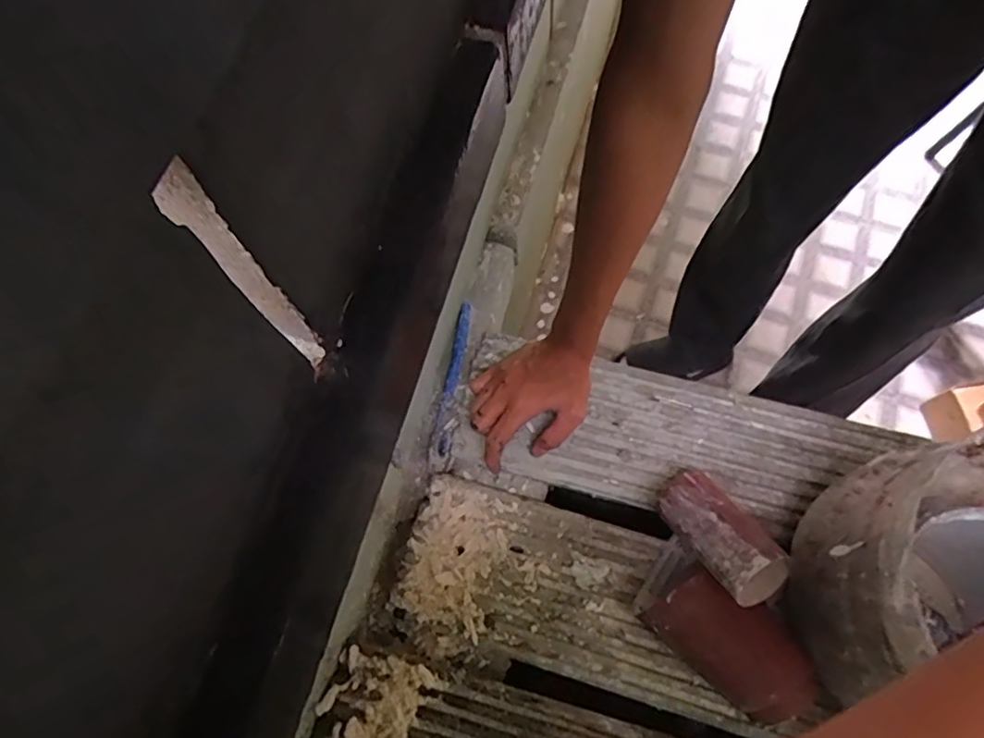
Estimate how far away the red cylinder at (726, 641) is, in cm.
49.6
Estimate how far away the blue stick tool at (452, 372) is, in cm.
64.1
